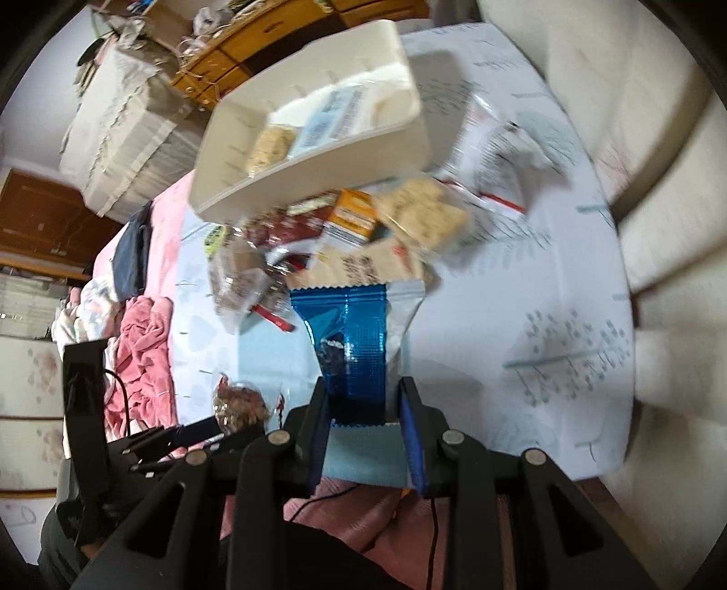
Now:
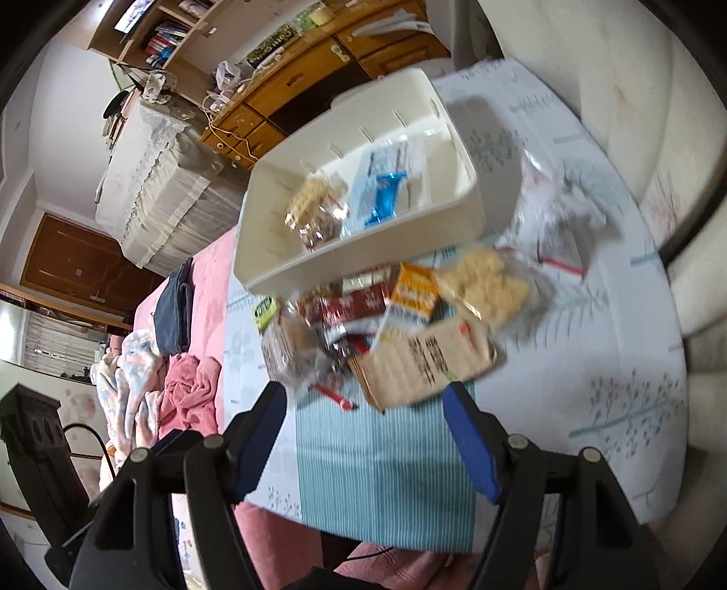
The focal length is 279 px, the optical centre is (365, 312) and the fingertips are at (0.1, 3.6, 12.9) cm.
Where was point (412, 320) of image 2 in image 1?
[349, 241]
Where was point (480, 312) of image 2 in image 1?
[413, 232]
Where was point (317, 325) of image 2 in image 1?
[261, 247]
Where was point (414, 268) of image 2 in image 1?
[355, 193]
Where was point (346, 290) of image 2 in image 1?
[290, 214]
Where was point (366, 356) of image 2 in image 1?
[303, 273]
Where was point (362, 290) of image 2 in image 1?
[305, 213]
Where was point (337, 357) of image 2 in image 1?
[277, 277]
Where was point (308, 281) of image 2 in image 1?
[256, 206]
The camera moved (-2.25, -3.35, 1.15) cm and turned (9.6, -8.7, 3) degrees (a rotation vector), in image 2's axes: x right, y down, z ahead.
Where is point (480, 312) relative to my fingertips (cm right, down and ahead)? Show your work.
In image 1: (413, 232)
Lens distortion: too large to triangulate
Estimated depth ≈ 22.7 cm
Right of the camera ≈ 10.0 cm
Down from the camera ≈ 0.0 cm
From the fingertips = (right, down, depth) - fingertips = (10.0, 0.0, 22.7) - (0.1, 3.6, 12.9) = (9.9, -3.6, 9.8) cm
Between the fingers? no
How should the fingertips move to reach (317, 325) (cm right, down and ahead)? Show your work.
In image 1: (261, 247)
Lens distortion: too large to triangulate
Estimated depth ≈ 33.0 cm
Right of the camera = (x - centre x) · depth / focal length = (317 - 365) · 33.0 / 279 = -5.7 cm
Down from the camera = (y - centre y) · depth / focal length = (325 - 312) · 33.0 / 279 = 1.5 cm
From the fingertips = (right, down, depth) - fingertips = (-5.7, 1.5, 33.0) - (0.1, 3.6, 12.9) = (-5.8, -2.1, 20.1) cm
Between the fingers? no
